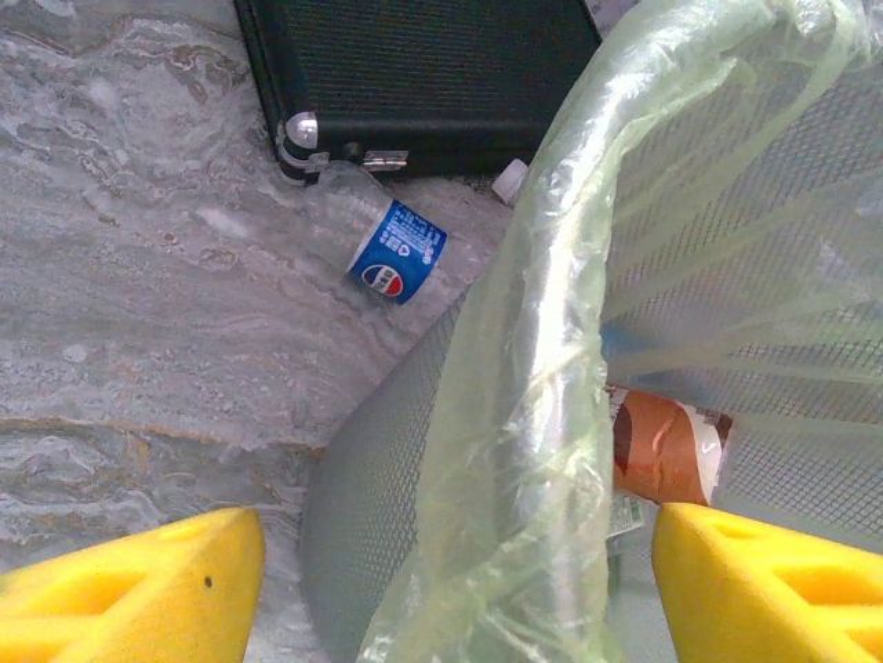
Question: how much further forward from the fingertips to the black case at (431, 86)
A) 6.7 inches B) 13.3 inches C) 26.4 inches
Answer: B)

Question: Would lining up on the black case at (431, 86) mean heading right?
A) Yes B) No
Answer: B)

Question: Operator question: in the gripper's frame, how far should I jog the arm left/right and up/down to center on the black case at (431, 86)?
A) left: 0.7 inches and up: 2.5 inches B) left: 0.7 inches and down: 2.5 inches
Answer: A)

